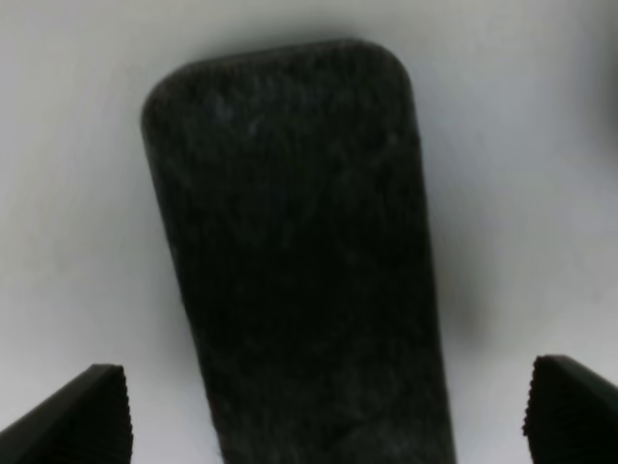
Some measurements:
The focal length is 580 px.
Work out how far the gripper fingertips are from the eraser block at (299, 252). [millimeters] ~28 millimeters.
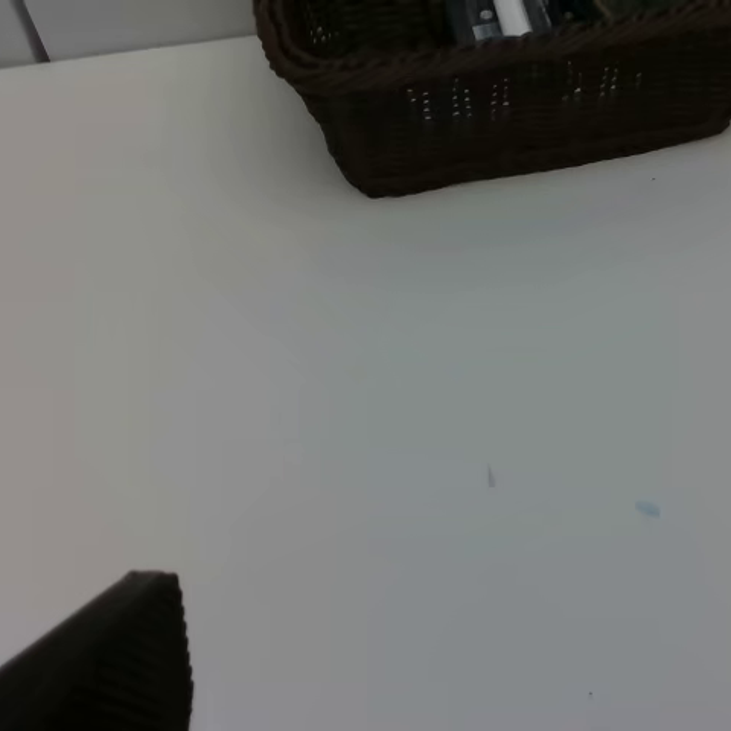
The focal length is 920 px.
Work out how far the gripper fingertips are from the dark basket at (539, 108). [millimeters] ~418 millimeters.
